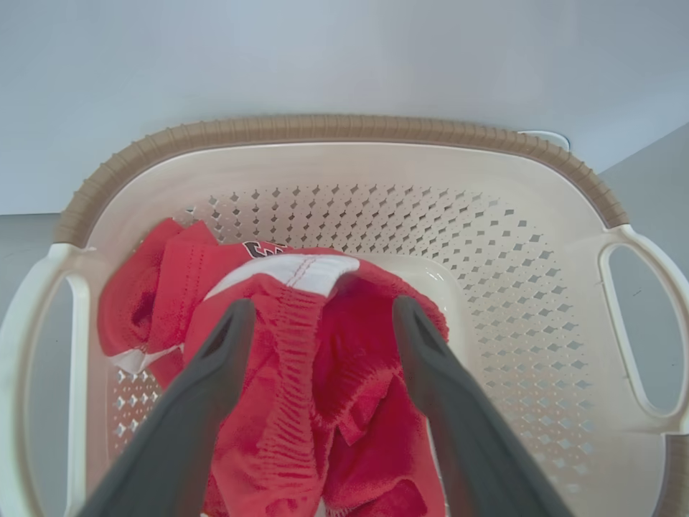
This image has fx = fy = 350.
Prompt: The surface at <184, 230> — depth? Measure in cm.
Response: 19.5 centimetres

Prompt: Say the depth of the surface at <283, 229>. Measure in cm.
Response: 27.7 centimetres

Prompt: I want to know how far the surface at <687, 470> is from the surface at <682, 417>. Measure in cm.
Response: 2.7 centimetres

Prompt: camera to the surface at <682, 417> distance pls
Measure in cm.
Response: 18.6 centimetres

Prompt: Does the gap between the lens and the surface at <579, 264> exceed 20 centimetres? True or false?
Response: True

Prompt: What depth does the camera see the surface at <284, 225> at? Measure in cm.
Response: 27.3 centimetres

Prompt: Camera-to-surface at <112, 431> range? Measure in cm.
Response: 14.5 centimetres

